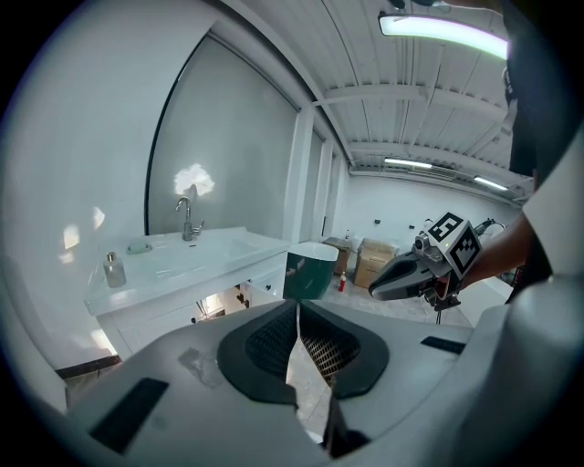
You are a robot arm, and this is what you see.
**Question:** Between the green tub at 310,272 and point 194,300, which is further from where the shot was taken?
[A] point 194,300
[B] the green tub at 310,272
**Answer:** B

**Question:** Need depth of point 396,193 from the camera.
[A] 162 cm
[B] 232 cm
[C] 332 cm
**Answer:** C

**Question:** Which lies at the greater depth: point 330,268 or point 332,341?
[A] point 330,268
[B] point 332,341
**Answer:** A

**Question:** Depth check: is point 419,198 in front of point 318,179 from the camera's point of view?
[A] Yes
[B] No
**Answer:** B

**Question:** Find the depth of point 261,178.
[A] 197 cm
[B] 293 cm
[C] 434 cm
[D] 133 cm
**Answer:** D

